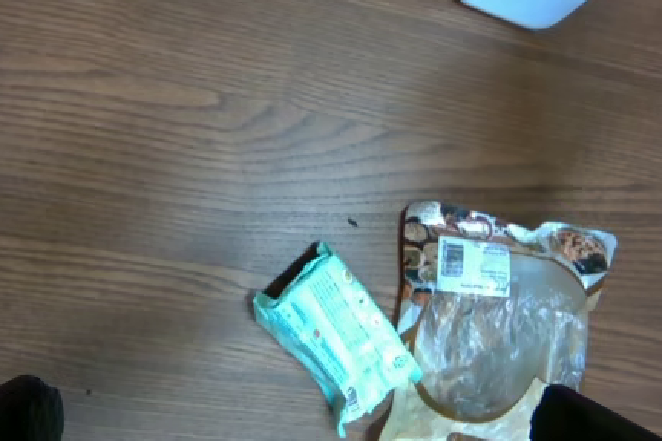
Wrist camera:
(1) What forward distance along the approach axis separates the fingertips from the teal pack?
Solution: approximately 21 cm
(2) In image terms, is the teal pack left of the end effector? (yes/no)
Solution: no
